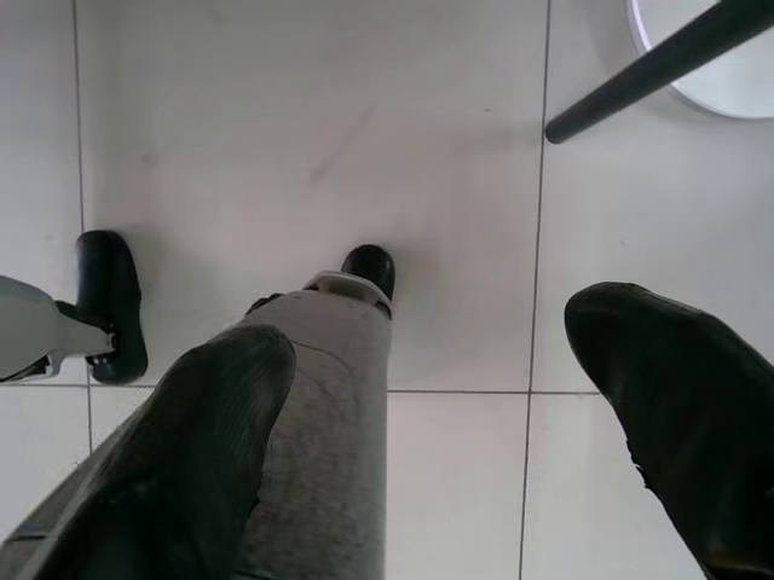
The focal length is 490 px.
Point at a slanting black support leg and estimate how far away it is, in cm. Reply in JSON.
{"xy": [729, 23], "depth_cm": 23.6}
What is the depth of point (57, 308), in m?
0.508
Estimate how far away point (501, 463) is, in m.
0.618
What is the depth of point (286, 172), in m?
0.570
